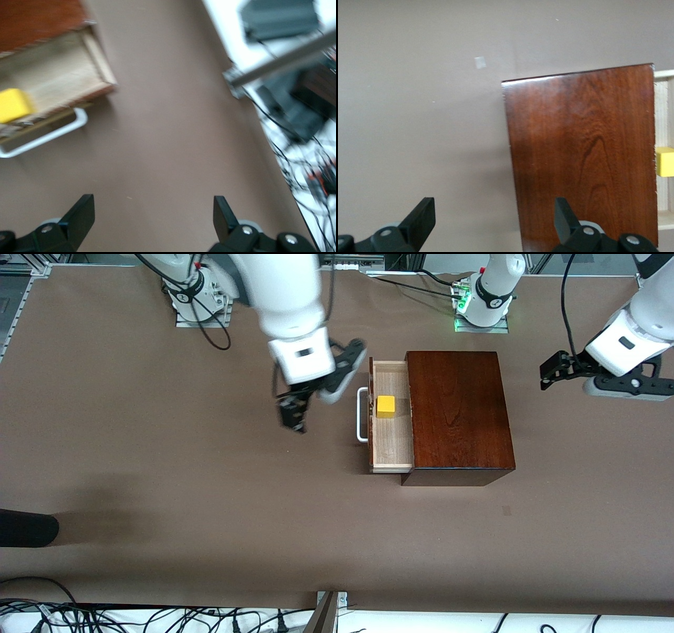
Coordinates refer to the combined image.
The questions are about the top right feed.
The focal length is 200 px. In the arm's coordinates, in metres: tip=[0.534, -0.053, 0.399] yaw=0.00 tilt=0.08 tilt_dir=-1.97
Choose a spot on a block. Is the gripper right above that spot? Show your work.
Block: at (666, 162)
Spot straight below the gripper: (508, 127)
Error right in the image ≈ 0.318 m
Error up in the image ≈ -0.049 m
Image right, in the arm's axes = (cos(yaw), sin(yaw)) = (cos(0.00), sin(0.00)) = (1.000, 0.000)
Image up, in the arm's axes = (-sin(yaw), cos(yaw)) = (0.000, 1.000)
Move = error right · image right + error up · image up = 0.318 · (1.000, 0.000) + (-0.049) · (0.000, 1.000) = (0.318, -0.049) m
Goal = tip + move = (0.534, -0.053) + (0.318, -0.049) = (0.852, -0.102) m
Distance to move = √(0.318² + (-0.049)²) = 0.322 m
Lined up (within 0.02 m)? 0.322 ≥ 0.02, so no
